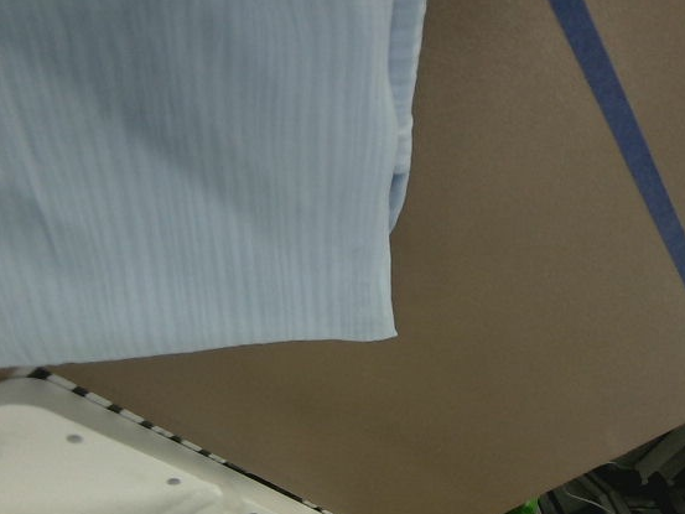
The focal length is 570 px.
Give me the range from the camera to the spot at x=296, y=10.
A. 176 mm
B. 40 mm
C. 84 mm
A
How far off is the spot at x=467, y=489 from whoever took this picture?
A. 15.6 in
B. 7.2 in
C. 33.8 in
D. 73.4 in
A
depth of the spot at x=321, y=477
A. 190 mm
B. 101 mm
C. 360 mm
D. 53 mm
C
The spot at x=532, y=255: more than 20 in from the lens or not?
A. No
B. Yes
A
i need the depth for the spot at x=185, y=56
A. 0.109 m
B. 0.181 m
B
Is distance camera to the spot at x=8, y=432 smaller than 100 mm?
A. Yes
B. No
B
